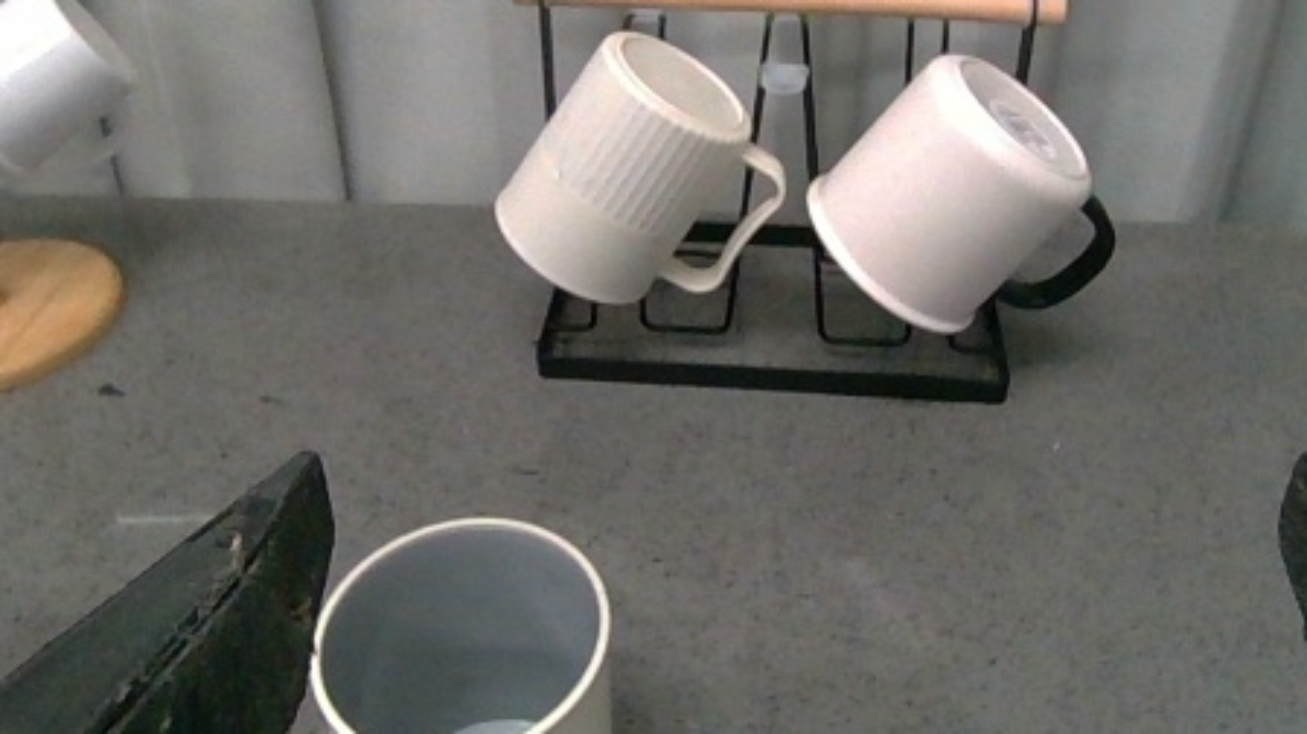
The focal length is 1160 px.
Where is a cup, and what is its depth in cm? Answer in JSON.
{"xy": [464, 645], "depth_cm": 37.6}
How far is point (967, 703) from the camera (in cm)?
40.5
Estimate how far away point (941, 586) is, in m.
0.450
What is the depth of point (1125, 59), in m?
0.672
